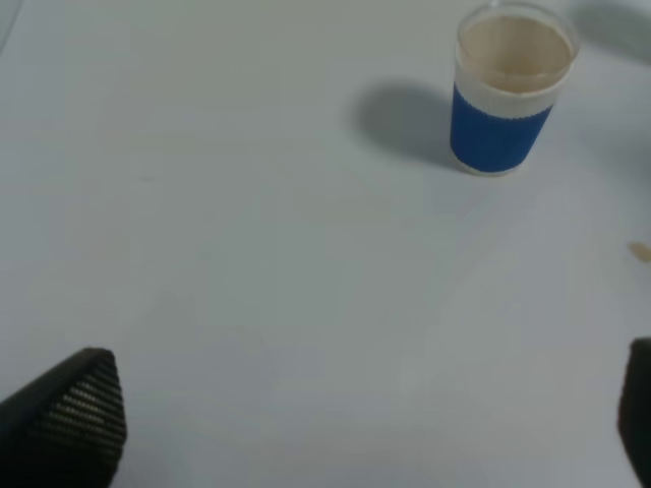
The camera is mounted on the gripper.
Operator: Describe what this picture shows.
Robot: A paper cup with a blue band stands on a plain white surface, with dark gripper fingers showing at the lower left and right edges.
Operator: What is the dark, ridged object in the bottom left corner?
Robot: It looks like one of the gripper's fingers.
Operator: Determine whether the point at [130, 43] or the point at [406, 316] is closer to the camera. Reply in plain English.
Robot: That would be the point at [406, 316].
Operator: From this vantage point, how far off is the point at [449, 445]? Answer in inches. Reply in plain English.
Robot: It's roughly 12.3in from the lens.
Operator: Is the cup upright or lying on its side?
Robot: Upright
Operator: Does the point at [212, 333] sit beyond the 7in mark from the camera?
Robot: Yes.
Operator: Depth reading at the blue cup @ [506, 92]? Answer in inches. Reply in plain English.
Robot: The depth is 14.2in.
